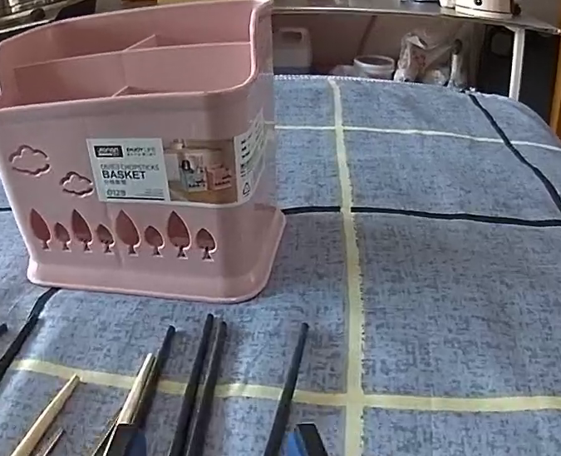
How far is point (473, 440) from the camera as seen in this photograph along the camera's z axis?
0.179m

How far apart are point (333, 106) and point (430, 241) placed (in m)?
0.249

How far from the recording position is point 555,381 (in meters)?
0.202

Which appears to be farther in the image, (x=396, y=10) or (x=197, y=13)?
(x=396, y=10)

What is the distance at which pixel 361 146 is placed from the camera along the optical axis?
16.83 inches

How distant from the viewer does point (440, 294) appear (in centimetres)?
25.6

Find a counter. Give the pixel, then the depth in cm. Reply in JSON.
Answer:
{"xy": [381, 4], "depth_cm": 121.3}

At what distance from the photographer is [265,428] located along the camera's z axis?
188mm

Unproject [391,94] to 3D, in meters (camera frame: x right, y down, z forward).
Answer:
(0.123, -0.147, 0.539)

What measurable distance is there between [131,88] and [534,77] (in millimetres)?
1241

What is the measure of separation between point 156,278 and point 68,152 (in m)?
0.081

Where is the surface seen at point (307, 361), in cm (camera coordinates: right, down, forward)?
(1.3, 5.8, 22.1)

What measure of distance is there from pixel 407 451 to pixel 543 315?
0.382ft

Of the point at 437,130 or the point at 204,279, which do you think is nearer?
the point at 204,279

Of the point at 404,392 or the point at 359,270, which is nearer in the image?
the point at 404,392

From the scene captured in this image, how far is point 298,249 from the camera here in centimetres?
29.8

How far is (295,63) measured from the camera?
4.914 ft

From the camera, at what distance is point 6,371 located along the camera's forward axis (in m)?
0.216
